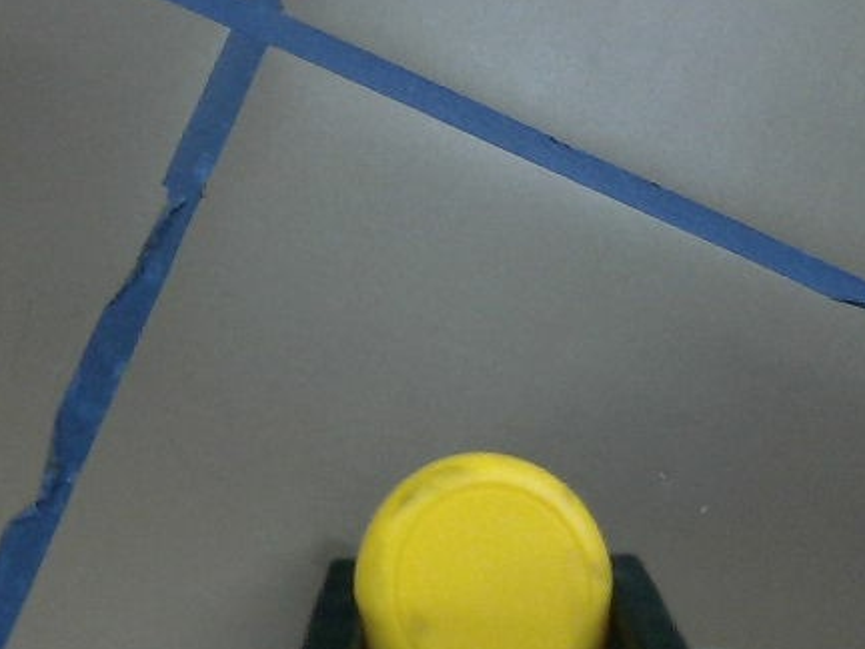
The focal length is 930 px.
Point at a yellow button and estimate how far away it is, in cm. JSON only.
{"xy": [483, 567], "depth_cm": 14.1}
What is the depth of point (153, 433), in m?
0.22
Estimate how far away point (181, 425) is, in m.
0.22
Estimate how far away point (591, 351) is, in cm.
25.6
